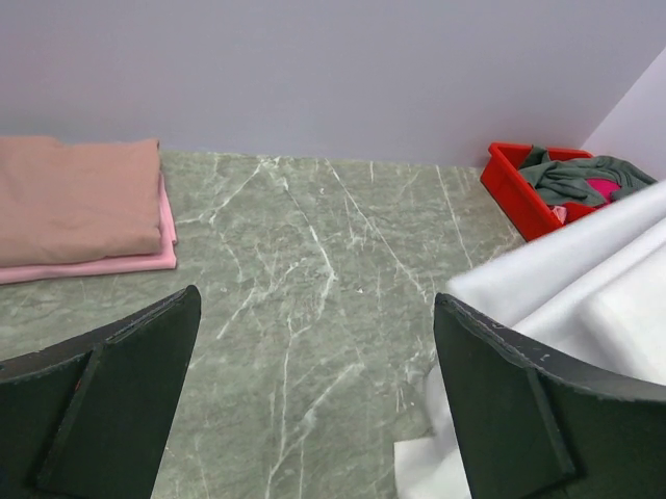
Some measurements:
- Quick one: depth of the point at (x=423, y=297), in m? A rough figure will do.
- Somewhere near 0.57 meters.
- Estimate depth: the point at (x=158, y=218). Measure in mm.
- Its depth is about 490 millimeters.
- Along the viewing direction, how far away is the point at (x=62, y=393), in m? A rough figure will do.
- Its depth is about 0.08 meters.
